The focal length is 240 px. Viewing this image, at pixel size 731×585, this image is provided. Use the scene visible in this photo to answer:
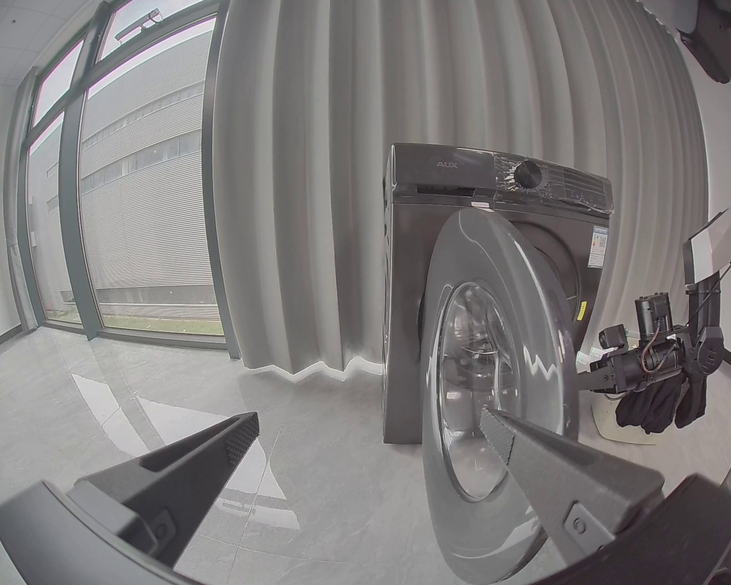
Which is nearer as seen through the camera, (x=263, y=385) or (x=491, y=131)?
(x=491, y=131)

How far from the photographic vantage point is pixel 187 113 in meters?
0.860

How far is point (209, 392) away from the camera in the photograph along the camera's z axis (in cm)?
88.9

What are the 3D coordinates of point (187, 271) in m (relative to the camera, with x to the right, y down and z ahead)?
(-1.037, -0.123, 1.181)

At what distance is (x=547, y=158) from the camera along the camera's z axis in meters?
0.801

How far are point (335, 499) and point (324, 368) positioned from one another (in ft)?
2.089

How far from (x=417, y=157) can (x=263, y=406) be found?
978 millimetres

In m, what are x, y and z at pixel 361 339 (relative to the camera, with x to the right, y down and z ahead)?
(-0.018, 0.212, 1.055)

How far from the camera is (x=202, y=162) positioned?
2.787 feet

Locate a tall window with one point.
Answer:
(136, 172)

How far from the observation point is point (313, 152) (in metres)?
0.792

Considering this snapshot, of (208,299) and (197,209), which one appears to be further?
(208,299)

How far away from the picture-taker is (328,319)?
0.990 metres

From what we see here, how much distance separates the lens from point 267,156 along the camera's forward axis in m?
0.759

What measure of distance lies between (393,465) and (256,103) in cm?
135.0

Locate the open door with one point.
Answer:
(493, 383)

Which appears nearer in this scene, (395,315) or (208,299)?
(395,315)

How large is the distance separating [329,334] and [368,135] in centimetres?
81.9

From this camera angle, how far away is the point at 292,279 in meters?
0.914
